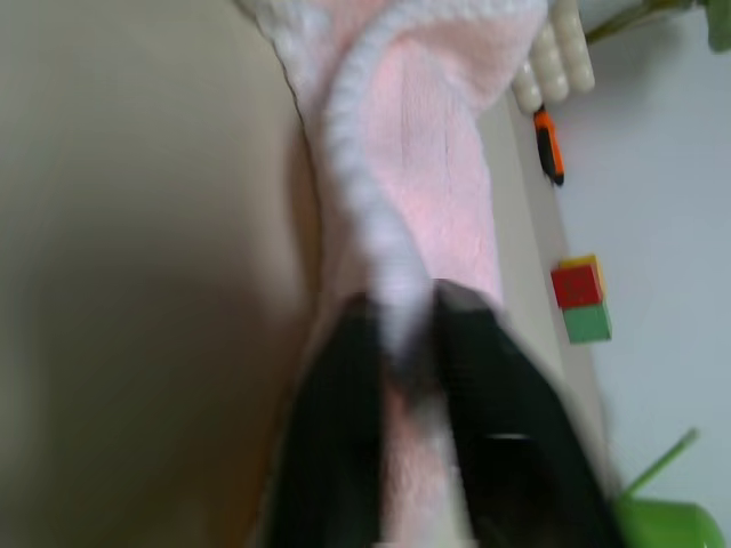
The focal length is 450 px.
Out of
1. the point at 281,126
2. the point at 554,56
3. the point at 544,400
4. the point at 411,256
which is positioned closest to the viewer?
the point at 544,400

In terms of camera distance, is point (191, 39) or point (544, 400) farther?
point (191, 39)

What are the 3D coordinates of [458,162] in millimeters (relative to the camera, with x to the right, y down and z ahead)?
(34, -39, 157)

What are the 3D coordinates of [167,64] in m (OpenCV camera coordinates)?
(-0.046, -0.050, 0.106)

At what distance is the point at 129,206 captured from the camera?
9.2cm

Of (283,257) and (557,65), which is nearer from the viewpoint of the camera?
(283,257)

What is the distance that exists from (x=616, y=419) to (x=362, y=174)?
573 millimetres

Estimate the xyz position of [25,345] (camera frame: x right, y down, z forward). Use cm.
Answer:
(-5.3, 1.1, 7.0)

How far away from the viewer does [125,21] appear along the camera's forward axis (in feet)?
0.327

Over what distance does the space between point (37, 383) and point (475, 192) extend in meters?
0.137

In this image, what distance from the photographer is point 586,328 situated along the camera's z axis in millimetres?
474

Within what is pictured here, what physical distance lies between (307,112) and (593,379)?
1.776ft

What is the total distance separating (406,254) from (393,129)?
2.53 inches

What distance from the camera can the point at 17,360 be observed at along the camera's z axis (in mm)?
69

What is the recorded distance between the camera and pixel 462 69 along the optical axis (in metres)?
0.172

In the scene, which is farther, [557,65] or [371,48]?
[557,65]

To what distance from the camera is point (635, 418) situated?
53.8cm

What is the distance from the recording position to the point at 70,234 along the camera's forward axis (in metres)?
0.082

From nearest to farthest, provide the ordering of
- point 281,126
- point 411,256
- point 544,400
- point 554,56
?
point 544,400 → point 411,256 → point 281,126 → point 554,56

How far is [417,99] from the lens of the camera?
15.4cm

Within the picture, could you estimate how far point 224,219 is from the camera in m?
0.108
